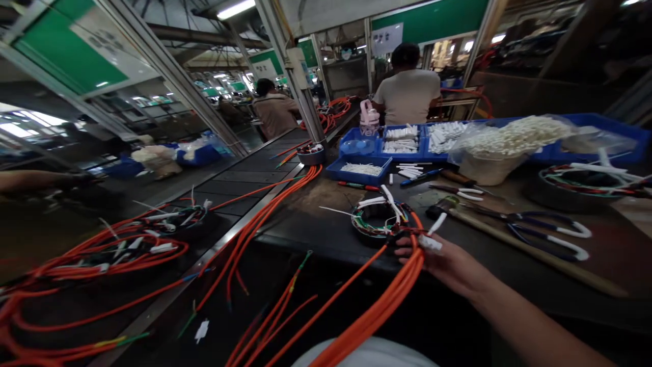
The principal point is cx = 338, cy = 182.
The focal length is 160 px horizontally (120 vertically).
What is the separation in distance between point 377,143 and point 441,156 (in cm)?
22.4

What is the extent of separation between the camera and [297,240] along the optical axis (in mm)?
441

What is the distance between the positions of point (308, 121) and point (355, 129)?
9.24 inches

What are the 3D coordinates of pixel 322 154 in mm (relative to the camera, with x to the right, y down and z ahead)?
(-71, -158, 690)

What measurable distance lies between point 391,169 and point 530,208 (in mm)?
355

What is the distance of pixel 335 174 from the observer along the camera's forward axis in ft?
1.821

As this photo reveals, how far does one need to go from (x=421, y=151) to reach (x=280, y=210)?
53.9 cm

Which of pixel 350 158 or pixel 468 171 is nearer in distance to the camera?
pixel 468 171

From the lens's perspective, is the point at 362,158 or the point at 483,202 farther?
the point at 362,158

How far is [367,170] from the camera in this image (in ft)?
1.912

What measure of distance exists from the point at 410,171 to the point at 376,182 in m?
0.149

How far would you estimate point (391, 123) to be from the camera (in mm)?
1380

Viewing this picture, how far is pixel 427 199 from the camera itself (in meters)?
0.439

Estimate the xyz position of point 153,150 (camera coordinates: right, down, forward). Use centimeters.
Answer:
(-100.2, -22.8, 86.2)

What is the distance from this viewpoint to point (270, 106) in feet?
4.838

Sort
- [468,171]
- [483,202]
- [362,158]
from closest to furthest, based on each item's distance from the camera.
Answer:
[483,202] < [468,171] < [362,158]

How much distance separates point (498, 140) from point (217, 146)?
126.3 centimetres

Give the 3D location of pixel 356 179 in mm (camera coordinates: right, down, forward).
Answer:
(57, -11, 518)

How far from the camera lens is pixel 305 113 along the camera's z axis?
0.638m

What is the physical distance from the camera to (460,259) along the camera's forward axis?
0.218m

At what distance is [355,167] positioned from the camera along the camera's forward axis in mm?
609

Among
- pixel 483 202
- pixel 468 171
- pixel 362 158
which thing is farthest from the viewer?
pixel 362 158
